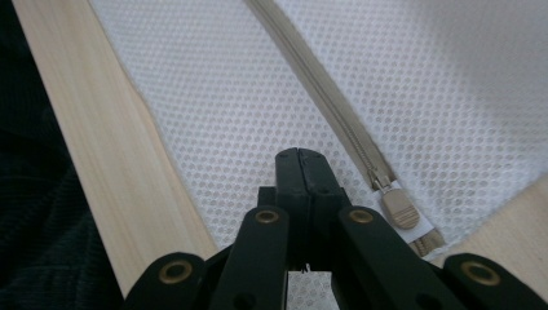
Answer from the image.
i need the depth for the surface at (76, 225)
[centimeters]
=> Depth: 17.3 cm.
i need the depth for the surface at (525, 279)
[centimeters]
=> Depth: 11.5 cm.
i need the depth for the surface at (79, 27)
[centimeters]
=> Depth: 16.6 cm.
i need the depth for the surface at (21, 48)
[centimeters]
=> Depth: 19.1 cm.
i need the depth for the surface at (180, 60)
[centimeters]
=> Depth: 15.2 cm.
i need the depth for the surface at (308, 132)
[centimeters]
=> Depth: 13.6 cm.
